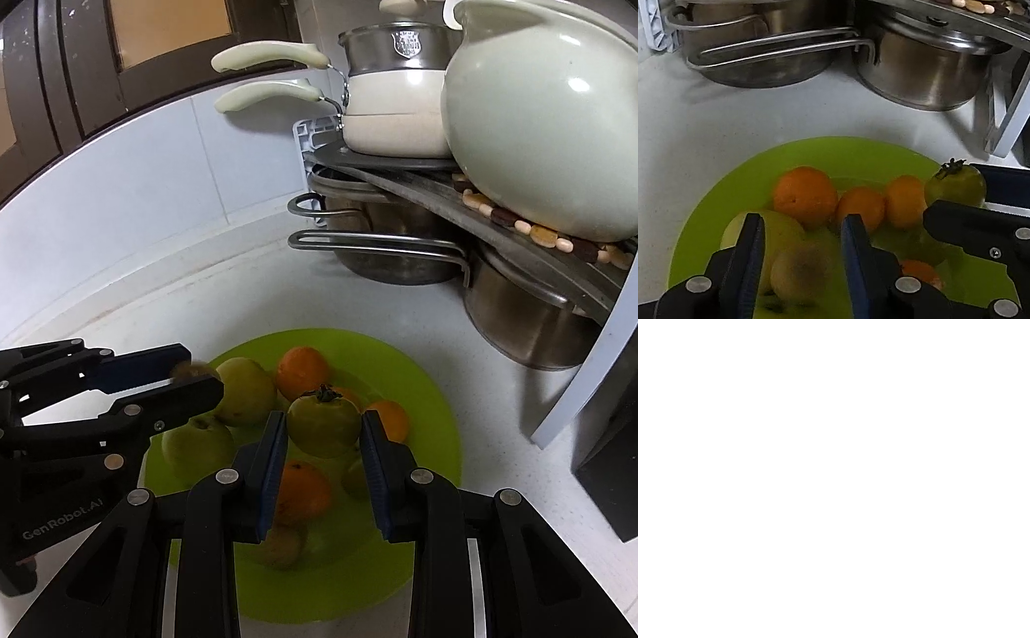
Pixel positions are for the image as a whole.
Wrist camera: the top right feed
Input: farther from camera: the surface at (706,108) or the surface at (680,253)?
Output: Depth comparison of the surface at (706,108) and the surface at (680,253): the farther is the surface at (706,108).
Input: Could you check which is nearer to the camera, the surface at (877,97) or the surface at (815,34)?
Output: Weighing the surface at (877,97) against the surface at (815,34) for camera distance, the nearer is the surface at (815,34).
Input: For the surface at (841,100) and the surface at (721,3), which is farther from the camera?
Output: Of the surface at (841,100) and the surface at (721,3), the more distant from the viewpoint is the surface at (841,100).
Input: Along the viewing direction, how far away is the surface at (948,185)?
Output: The surface at (948,185) sits 0.138 m from the camera.
